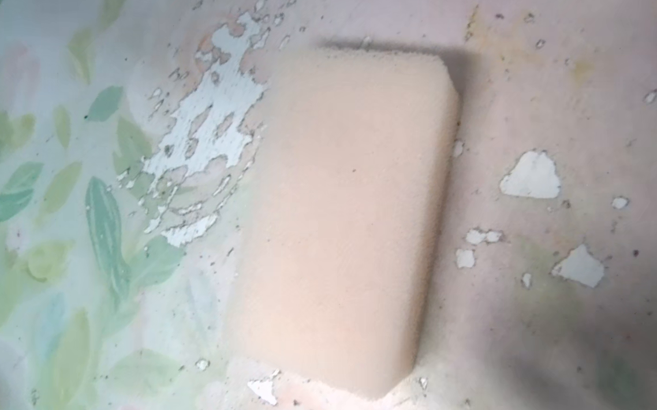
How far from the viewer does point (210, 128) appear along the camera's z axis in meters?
0.214

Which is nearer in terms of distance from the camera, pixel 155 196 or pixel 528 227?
pixel 528 227

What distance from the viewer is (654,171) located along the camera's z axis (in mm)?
114

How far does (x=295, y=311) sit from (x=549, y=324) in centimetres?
9.4

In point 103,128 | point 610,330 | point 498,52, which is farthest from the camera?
point 103,128

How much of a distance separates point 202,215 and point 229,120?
4.5 centimetres

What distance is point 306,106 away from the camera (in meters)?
0.160

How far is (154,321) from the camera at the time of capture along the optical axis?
0.708ft

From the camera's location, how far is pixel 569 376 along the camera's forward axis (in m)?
0.118

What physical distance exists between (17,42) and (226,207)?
18.3 centimetres

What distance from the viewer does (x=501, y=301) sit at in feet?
0.438

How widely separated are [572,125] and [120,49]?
23.4 centimetres

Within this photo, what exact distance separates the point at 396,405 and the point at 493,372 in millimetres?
42

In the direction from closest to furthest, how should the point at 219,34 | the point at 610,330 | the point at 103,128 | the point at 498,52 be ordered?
the point at 610,330 < the point at 498,52 < the point at 219,34 < the point at 103,128

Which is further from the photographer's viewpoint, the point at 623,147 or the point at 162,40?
the point at 162,40

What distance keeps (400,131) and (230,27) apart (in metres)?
0.117

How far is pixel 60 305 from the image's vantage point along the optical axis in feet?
0.820

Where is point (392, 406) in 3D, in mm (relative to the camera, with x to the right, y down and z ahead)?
(26, 76, 149)

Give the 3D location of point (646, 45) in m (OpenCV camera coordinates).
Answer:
(0.111, -0.053, 0.121)

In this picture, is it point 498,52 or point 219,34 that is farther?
point 219,34

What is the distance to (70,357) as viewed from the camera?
241mm

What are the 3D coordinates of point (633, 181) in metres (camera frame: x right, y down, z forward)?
(0.105, -0.008, 0.117)

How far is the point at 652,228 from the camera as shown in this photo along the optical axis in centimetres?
11.2
